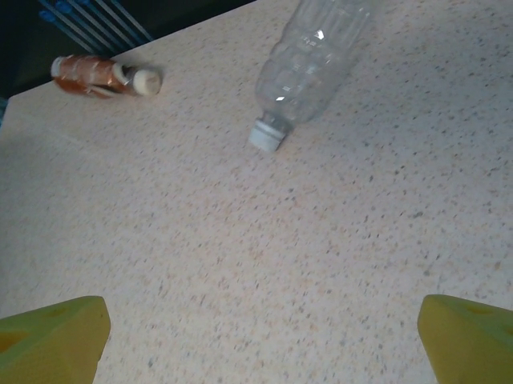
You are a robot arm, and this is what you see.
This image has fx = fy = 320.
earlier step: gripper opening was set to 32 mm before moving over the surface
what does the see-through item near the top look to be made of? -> it looks like clear plastic.
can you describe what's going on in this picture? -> a pale speckled surface fills most of the view, with a clear plastic bottle lying near the top and a smaller reddish-brown one with a whitish cap off to the upper left. there's something dark with blue stripes in the top left corner. two yellow-green gripper fingers poke in from the bottom corners.
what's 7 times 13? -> it's 91
Set the gripper width for the object at (100, 76): how wide is it in centimeters? Leave out the unit. -> 5.1
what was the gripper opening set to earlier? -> 32 mm
Let me know the depth of the object at (100, 76). I need it in centimeters. Leave out the unit. -> 41.1
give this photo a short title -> a gripper over a speckled surface with things lying on it.
